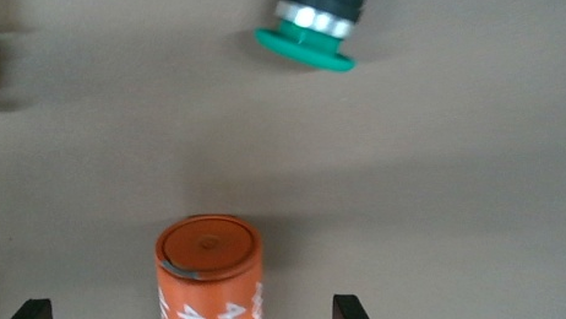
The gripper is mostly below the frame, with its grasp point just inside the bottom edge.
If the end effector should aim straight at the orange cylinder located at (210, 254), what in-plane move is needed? Right by 0.2 in, then up by 0.3 in
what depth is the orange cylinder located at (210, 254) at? 7.8 in
